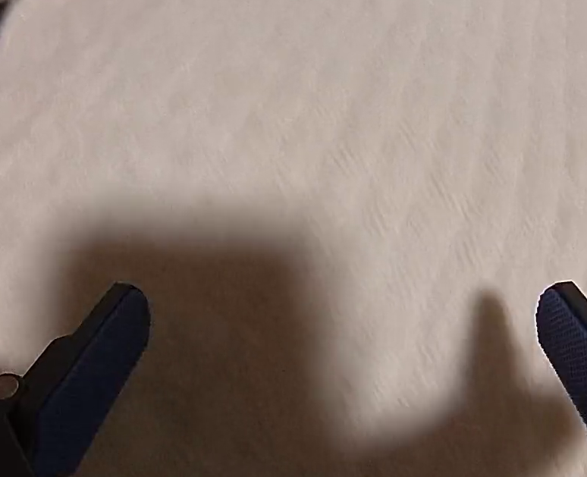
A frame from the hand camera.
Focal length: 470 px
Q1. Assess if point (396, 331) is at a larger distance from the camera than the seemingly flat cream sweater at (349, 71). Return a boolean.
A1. false

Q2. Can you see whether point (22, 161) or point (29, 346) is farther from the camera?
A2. point (22, 161)

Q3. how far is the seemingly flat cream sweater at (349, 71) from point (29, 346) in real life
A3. 0.151 meters

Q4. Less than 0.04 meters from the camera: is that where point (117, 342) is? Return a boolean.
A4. false

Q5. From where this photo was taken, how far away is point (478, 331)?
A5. 0.123 meters

